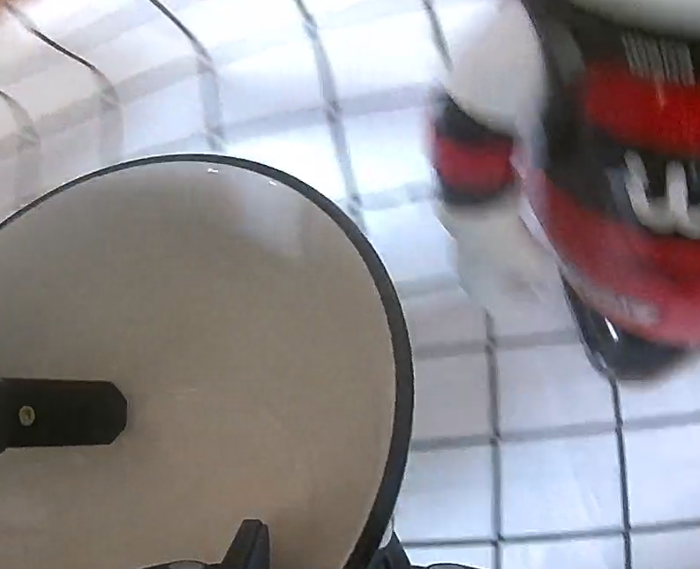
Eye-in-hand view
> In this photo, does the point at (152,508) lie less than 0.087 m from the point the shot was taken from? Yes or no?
no
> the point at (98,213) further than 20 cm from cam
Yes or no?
no
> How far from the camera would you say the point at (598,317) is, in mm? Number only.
229
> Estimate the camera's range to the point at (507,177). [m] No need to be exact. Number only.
0.16
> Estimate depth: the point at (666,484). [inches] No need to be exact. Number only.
8
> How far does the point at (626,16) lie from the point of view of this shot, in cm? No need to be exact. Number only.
11
